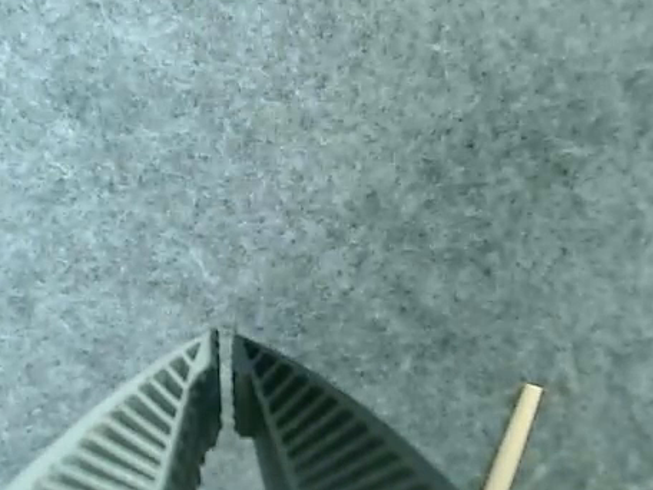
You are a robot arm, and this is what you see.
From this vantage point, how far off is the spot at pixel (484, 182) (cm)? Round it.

17 cm.

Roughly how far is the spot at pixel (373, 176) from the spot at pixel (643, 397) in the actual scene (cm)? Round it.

10 cm.

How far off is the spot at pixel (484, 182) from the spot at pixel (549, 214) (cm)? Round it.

2 cm.

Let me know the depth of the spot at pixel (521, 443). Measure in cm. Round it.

18 cm.

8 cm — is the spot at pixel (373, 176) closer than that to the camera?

No.

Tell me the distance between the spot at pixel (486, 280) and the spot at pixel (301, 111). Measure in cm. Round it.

6 cm.

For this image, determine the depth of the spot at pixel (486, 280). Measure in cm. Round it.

17 cm.

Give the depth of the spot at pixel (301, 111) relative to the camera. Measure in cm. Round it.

16 cm.

